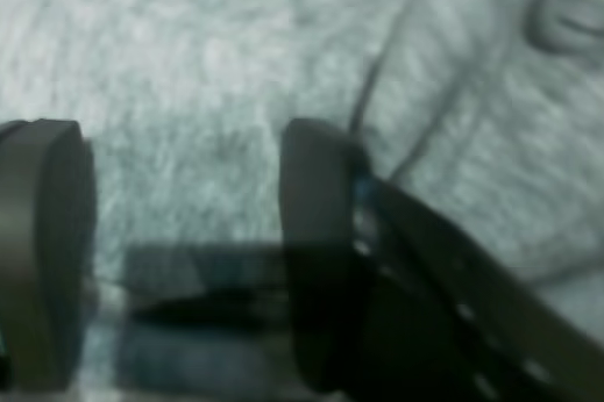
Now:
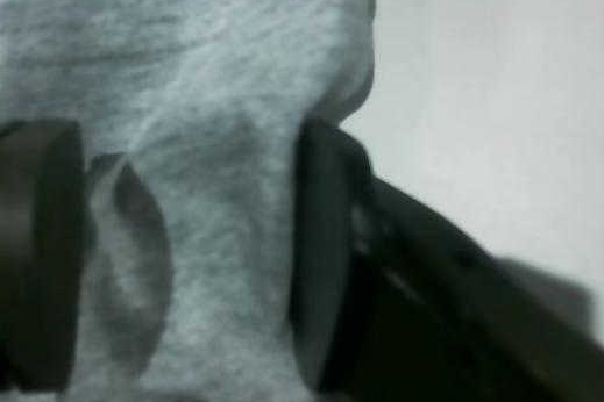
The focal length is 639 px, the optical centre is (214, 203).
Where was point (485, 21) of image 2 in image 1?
out of view
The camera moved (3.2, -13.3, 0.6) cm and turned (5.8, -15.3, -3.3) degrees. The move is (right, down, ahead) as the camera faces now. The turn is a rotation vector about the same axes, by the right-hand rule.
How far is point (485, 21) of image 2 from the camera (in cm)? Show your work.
Match in image 1: out of view, so can't triangulate
Depth by eye ≈ 11.1 cm
